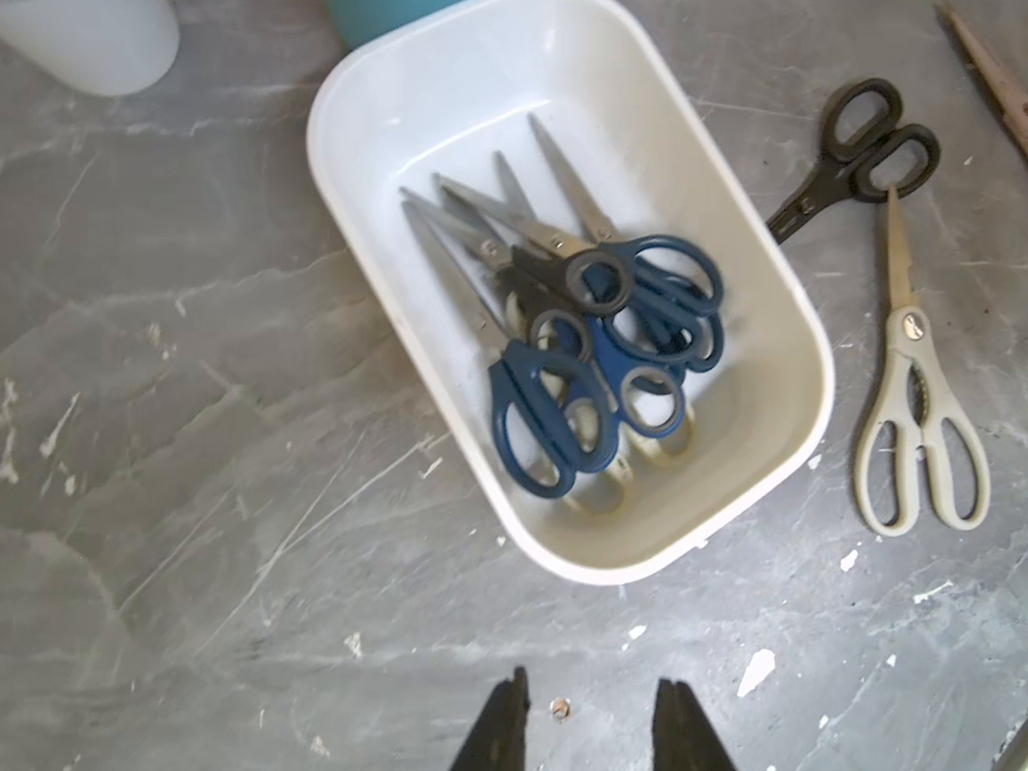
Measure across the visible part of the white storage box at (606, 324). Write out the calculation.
Real size: about 24.3 cm
Endpoints: (432, 16), (720, 527)
Apparent size = sqrt((720 - 432)^2 + (527 - 16)^2) = 587 px
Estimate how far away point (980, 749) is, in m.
0.285
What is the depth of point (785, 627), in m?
0.280
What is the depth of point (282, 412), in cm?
26.1
